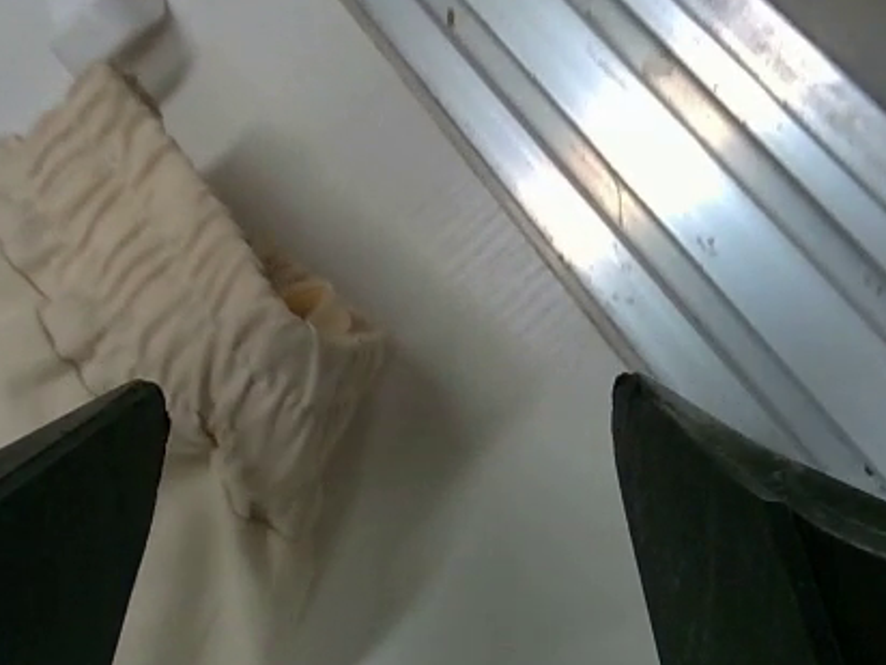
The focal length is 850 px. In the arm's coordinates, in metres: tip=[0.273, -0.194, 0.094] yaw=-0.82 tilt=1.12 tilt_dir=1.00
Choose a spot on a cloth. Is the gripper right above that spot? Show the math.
Cloth: at (72, 265)
Spot straight below the gripper: (519, 410)
Offset right in the image ≈ -0.081 m
Offset up in the image ≈ 0.032 m
Image right, in the arm's axes = (cos(yaw), sin(yaw)) = (cos(-0.82), sin(-0.82)) = (0.682, -0.731)
Image up, in the arm's axes = (-sin(yaw), cos(yaw)) = (0.731, 0.682)
Move = offset right * image right + offset up * image up = -0.081 * (0.682, -0.731) + 0.032 * (0.731, 0.682) = (-0.032, 0.081) m
Goal = tip + move = (0.273, -0.194) + (-0.032, 0.081) = (0.241, -0.113) m
Length of the move = sqrt((-0.032)^2 + 0.081^2) = 0.087 m
Lined up (within 0.02 m)? 0.087 >= 0.02, so no
